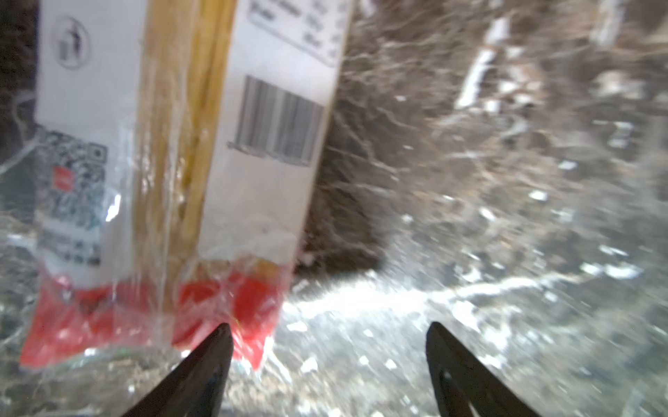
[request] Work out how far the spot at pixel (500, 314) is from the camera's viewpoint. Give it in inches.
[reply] roughly 5.2 inches
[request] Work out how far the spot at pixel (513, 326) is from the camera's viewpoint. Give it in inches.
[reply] roughly 5.3 inches
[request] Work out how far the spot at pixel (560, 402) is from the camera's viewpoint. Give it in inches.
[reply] roughly 6.0 inches
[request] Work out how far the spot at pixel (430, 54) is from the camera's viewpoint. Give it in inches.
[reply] roughly 4.0 inches
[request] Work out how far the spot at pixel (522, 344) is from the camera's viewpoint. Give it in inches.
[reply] roughly 5.5 inches
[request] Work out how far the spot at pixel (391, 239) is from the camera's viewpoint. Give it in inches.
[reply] roughly 4.5 inches
